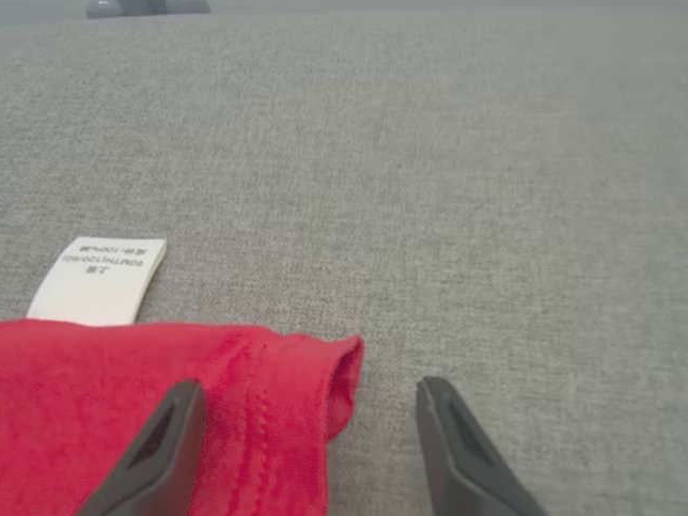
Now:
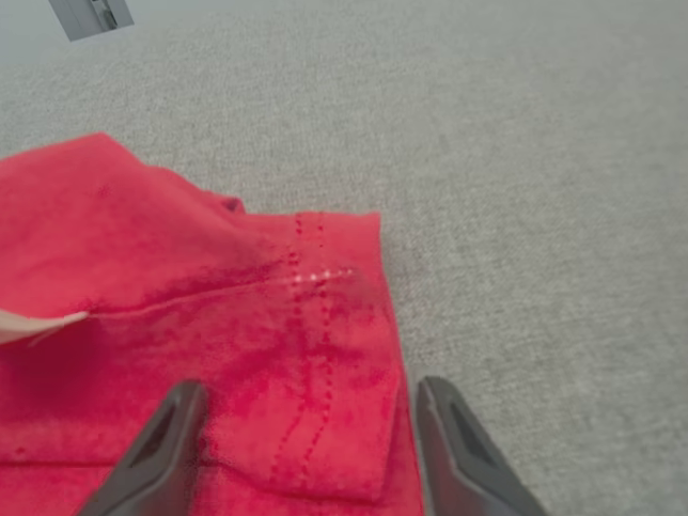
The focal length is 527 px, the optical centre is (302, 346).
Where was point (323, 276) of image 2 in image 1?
moved
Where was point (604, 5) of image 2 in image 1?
out of view
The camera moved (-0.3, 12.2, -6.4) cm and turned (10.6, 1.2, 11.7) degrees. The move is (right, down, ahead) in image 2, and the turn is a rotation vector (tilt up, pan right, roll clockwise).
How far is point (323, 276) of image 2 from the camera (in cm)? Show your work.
Same point in image 1: it moved, so can't triangulate
Depth by eye ≈ 9.8 cm
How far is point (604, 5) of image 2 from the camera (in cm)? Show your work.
Same point in image 1: out of view, so can't triangulate
Depth by eye ≈ 17.8 cm
